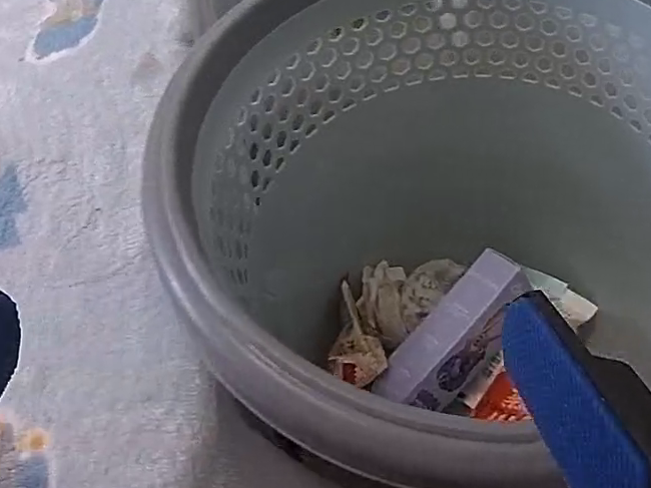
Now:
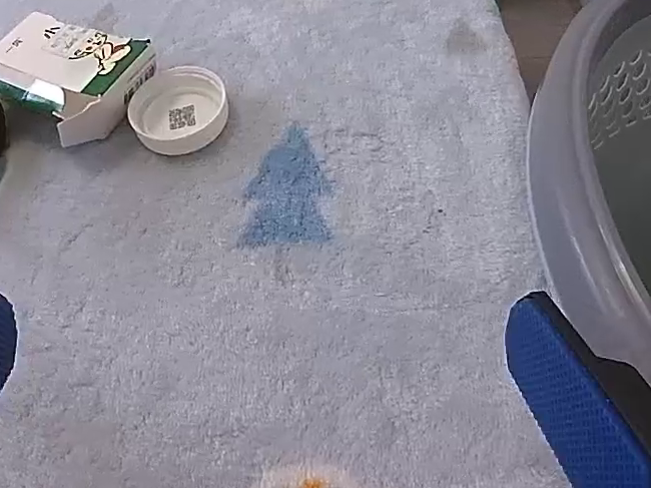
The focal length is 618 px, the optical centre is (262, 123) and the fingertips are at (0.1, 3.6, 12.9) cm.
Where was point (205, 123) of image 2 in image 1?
out of view
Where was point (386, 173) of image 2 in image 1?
[65, 188]
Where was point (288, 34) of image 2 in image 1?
[20, 95]
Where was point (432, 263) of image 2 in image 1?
[85, 250]
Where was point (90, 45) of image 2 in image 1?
out of view
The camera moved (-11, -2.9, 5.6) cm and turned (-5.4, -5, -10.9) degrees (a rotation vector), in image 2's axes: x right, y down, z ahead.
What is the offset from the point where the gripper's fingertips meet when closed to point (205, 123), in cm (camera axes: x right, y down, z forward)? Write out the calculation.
Match in image 1: out of view, so can't triangulate
Depth ≈ 23.3 cm
Right of the camera = (x - centre x) · depth / focal length = (205 - 262) · 23.3 / 618 = -2.1 cm
Down from the camera = (y - centre y) · depth / focal length = (123 - 123) · 23.3 / 618 = 0.0 cm
From the fingertips = (right, down, depth) - fingertips = (-2.1, 0.0, 23.3) - (0.1, 3.6, 12.9) = (-2.2, -3.6, 10.4) cm
Between the fingers? no
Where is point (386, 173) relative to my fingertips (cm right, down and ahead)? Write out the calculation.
Match in image 1: (65, 188)
Lens distortion: small
With the camera's turn undone = (65, 188) rotated by (5.4, 5, 10.9) degrees = (120, 97)
Shift in x = 120 - 386 = -266 px
Pixels from centre = 120 - 262 = -142 px
Depth = (focal length · move right - pixels from centre · move ahead) / shift = (618 · (-11) - (-142) · 5.6) / (-266) = (-6798 - (-795.2)) / (-266) = -6002.8 / (-266) = 22.6 cm
Right of the camera = (x - centre x) · depth / focal length = (386 - 262) · 22.6 / 618 = 4.5 cm
Down from the camera = (y - centre y) · depth / focal length = (173 - 123) · 22.6 / 618 = 1.8 cm
From the fingertips = (right, down, depth) - fingertips = (4.5, 1.8, 22.6) - (0.1, 3.6, 12.9) = (4.4, -1.8, 9.7) cm
Between the fingers? no
